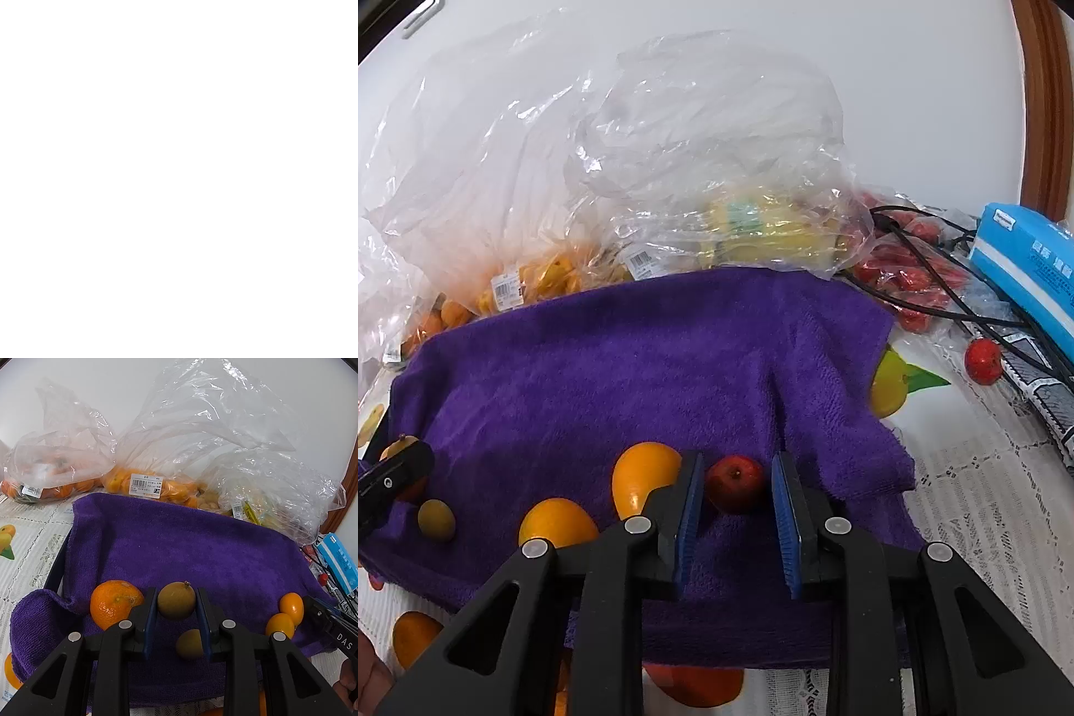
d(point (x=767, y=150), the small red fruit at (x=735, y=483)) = 0.167 m
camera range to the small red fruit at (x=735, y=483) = 0.121 m
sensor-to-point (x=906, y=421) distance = 0.149 m
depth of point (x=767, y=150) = 0.159 m
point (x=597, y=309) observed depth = 0.229 m
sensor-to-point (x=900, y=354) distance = 0.179 m
